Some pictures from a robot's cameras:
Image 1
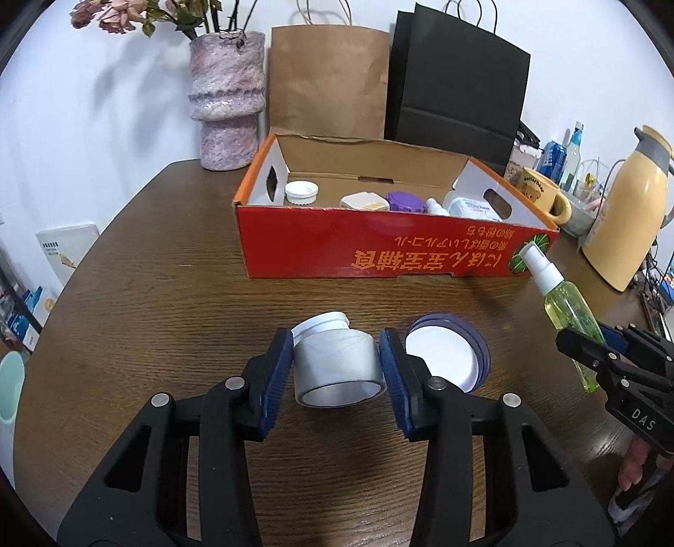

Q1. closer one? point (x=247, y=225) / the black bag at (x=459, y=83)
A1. Point (x=247, y=225), by the look of it.

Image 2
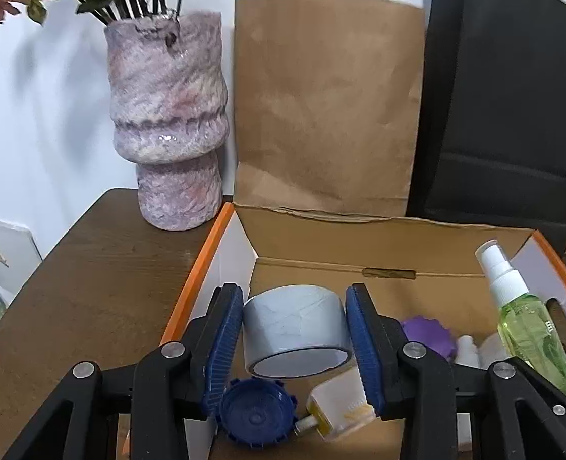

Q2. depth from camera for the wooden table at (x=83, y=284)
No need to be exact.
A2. 0.27 m from the camera.

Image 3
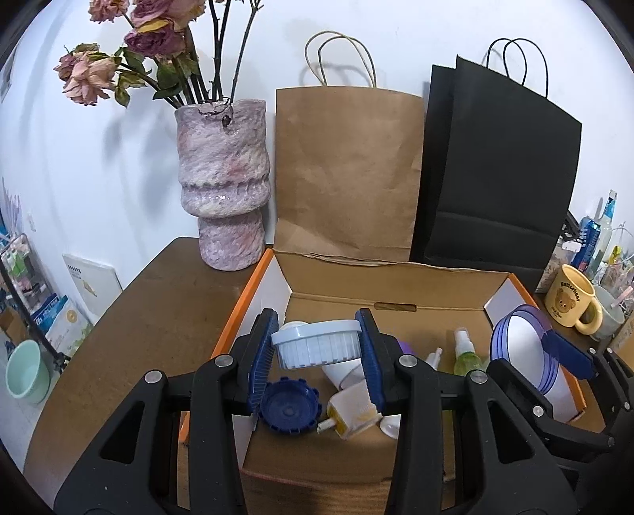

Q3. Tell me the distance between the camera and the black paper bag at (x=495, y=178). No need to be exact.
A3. I'd say 0.23 m.

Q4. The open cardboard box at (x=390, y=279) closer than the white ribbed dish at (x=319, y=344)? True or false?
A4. False

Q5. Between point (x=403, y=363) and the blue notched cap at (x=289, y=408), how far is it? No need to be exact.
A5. Best guess: 0.15 m.

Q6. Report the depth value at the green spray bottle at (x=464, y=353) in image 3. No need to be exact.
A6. 0.20 m from the camera.

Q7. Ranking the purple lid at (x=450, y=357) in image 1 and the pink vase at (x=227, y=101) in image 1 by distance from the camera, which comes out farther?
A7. The pink vase, it's more distant.

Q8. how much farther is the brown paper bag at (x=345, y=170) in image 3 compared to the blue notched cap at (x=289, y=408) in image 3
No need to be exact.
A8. Estimated 0.13 m.

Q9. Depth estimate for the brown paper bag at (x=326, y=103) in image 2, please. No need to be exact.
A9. Estimated at 0.29 m.

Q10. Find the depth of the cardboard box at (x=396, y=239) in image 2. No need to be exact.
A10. That's 0.28 m.

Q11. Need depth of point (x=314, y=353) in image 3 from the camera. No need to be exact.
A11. Roughly 0.09 m.

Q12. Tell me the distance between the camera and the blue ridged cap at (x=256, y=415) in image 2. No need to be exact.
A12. The blue ridged cap at (x=256, y=415) in image 2 sits about 0.18 m away.

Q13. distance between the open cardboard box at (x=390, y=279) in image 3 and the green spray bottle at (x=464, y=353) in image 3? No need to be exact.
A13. I get 0.12 m.

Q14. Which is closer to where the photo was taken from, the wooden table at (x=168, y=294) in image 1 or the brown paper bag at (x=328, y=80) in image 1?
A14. The wooden table.

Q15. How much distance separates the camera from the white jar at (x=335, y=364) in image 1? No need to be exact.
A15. It's roughly 0.10 m from the lens.

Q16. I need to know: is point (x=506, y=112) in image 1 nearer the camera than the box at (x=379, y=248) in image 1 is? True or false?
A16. False

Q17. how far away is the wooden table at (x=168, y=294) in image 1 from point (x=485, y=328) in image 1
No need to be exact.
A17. Around 0.27 m.

